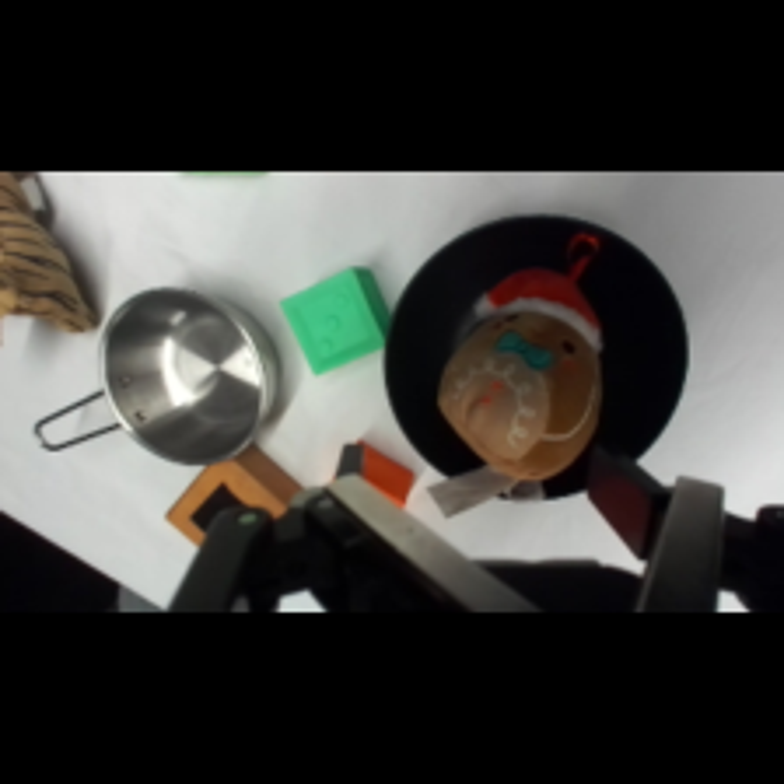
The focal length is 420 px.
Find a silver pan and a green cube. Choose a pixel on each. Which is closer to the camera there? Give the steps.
Silver pan: pixel (187, 376), depth ≈ 35.9 cm
Green cube: pixel (337, 320), depth ≈ 28.0 cm
Depths: 28.0 < 35.9
Closer to the camera: green cube
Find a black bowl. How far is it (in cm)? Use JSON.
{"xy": [656, 341], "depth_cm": 25.7}
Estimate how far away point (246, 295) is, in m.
0.34
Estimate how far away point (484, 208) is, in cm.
29.1
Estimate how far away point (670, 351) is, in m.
0.25
